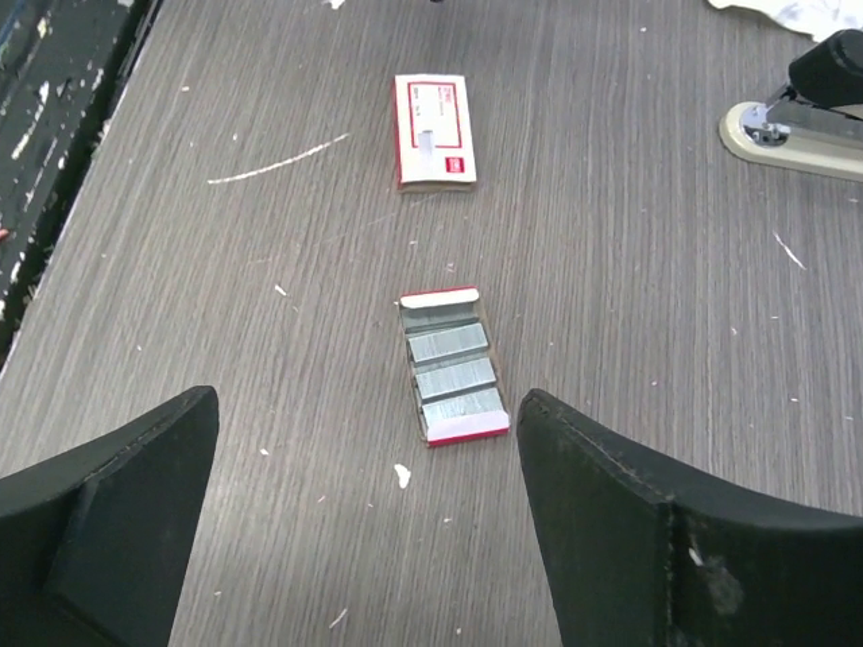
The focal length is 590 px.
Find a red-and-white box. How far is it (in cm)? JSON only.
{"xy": [430, 95], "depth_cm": 31.5}
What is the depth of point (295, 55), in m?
0.335
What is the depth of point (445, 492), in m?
0.261
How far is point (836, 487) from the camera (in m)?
0.271
